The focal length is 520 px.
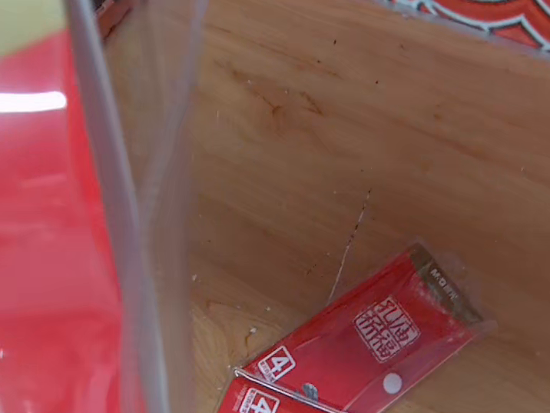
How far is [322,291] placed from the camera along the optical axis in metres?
0.386

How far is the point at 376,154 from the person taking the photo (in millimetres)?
443

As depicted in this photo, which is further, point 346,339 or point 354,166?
point 354,166

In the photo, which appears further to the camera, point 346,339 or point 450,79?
point 450,79

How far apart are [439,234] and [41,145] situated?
0.362m

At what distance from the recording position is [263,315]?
38.4 centimetres

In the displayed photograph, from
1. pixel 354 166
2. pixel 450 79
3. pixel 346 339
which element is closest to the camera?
pixel 346 339

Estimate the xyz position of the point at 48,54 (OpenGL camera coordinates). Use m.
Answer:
(-0.027, 0.017, -0.067)

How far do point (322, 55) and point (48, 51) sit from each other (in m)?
0.464

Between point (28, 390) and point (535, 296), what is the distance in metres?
0.360

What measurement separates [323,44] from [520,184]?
8.93 inches

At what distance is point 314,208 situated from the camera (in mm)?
424

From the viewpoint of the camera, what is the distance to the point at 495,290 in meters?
0.364

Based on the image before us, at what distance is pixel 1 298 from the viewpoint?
0.076 meters

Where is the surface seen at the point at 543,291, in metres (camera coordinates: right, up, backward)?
(0.197, -0.058, -0.358)

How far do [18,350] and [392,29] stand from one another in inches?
19.56

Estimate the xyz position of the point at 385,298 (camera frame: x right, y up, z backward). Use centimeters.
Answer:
(8.3, -6.4, -36.9)

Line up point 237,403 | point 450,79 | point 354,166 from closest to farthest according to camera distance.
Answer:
point 237,403
point 354,166
point 450,79

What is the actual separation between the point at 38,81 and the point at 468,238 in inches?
14.58

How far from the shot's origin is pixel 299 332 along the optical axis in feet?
1.208

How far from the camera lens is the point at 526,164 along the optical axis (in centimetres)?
41.5

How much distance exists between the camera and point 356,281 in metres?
0.385
